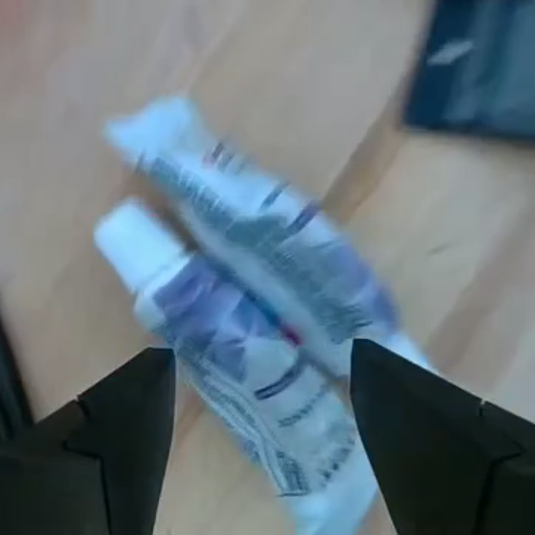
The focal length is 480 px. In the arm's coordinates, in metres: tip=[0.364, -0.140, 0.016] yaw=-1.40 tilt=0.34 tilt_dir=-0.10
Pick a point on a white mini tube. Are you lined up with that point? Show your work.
White mini tube: at (277, 403)
Where the gripper would land: (258, 353)
Gap right in the picture ≈ 0.004 m
Gap up in the picture ≈ -0.012 m
Picture right, in the arm's axes = (cos(yaw), sin(yaw)) = (cos(-1.40), sin(-1.40)) = (0.170, -0.985)
Picture up, in the arm's axes = (-sin(yaw), cos(yaw)) = (0.985, 0.170)
Move = gap right × picture right + gap up × picture up = 0.004 × (0.170, -0.985) + (-0.012) × (0.985, 0.170) = (-0.011, -0.006) m
New position = tip + move = (0.364, -0.140) + (-0.011, -0.006) = (0.353, -0.146) m
Length of the move = √((-0.011)² + (-0.006)²) = 0.013 m
Lined up (within 0.02 m)? 0.013 < 0.02, so yes
